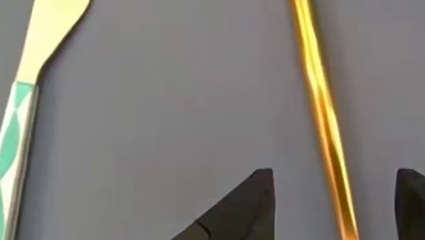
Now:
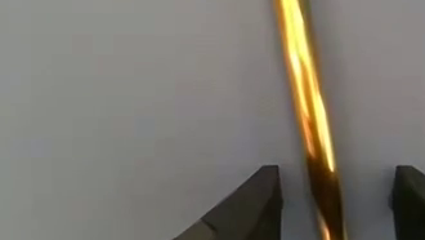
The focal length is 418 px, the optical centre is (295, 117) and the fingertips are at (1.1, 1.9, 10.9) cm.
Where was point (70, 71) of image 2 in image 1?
[142, 90]
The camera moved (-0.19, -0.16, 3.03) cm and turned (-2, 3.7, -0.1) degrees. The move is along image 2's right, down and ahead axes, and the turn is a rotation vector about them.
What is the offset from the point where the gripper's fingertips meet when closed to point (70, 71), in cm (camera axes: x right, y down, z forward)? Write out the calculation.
Same point in image 1: (142, 90)
Lens distortion: small
Corrected for the turn = (142, 90) rotated by (2, -3.7, 0.1) degrees = (110, 74)
Shift in x = 110 - 70 = 40 px
Pixels from centre = 110 - 295 = -185 px
Depth = (focal length * move right - pixels from centre * move ahead) / shift = (418 * (-0.19) - (-185) * 3.03) / 40 = (-79.42 - (-560.55)) / 40 = 481.13 / 40 = 12.0 cm
Right of the camera = (x - centre x) * depth / focal length = (70 - 295) * 12.0 / 418 = -6.5 cm
Down from the camera = (y - centre y) * depth / focal length = (71 - 117) * 12.0 / 418 = -1.3 cm
Offset = (right, down, depth) - fingertips = (-6.5, -1.3, 12.0) - (1.1, 1.9, 10.9) = (-7.6, -3.2, 1.1) cm
Between the fingers? no
